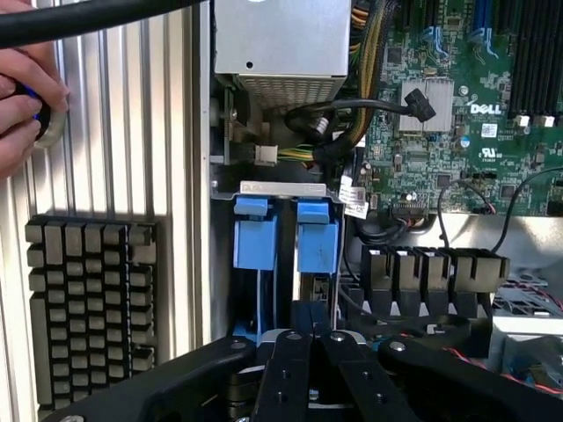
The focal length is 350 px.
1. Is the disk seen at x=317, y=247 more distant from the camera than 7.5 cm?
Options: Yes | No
Yes
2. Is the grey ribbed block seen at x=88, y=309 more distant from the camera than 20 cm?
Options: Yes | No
Yes
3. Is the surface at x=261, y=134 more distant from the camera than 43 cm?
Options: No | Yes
No
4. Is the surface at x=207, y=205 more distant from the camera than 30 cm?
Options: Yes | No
No
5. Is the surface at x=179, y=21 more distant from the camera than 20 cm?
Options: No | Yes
Yes
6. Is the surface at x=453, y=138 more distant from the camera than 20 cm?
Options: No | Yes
Yes
